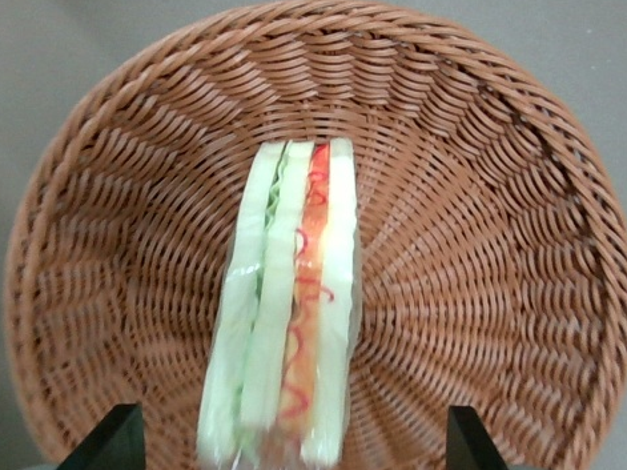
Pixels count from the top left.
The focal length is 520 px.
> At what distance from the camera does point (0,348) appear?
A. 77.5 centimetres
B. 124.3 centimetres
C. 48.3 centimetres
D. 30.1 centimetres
D
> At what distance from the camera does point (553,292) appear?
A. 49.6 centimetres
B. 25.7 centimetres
B
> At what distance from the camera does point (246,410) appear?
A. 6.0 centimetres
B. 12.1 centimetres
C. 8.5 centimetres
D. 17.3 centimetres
D
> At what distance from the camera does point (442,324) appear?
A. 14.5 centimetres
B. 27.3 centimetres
B
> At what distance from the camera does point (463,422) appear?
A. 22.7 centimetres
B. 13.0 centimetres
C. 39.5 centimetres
B
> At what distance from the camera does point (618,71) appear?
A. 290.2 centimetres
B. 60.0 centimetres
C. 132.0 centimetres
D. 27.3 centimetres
D
